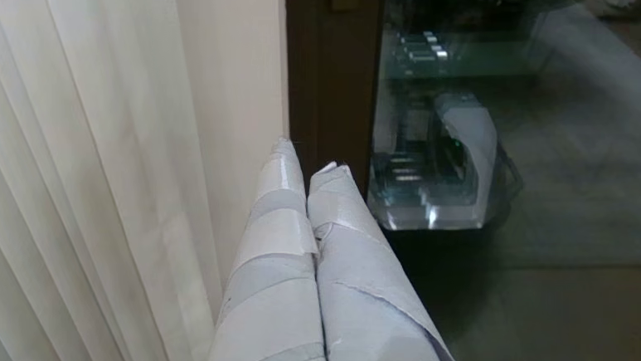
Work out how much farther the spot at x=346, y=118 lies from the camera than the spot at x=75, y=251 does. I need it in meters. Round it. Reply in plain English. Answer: The extra depth of the spot at x=346, y=118 over the spot at x=75, y=251 is 0.19 metres.
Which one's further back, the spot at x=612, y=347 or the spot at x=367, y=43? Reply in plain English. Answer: When the spot at x=612, y=347 and the spot at x=367, y=43 are compared by camera distance, the farther is the spot at x=612, y=347.
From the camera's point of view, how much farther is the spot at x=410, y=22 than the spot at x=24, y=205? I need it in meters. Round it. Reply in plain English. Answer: The depth of the spot at x=410, y=22 exceeds that of the spot at x=24, y=205 by 0.21 metres.
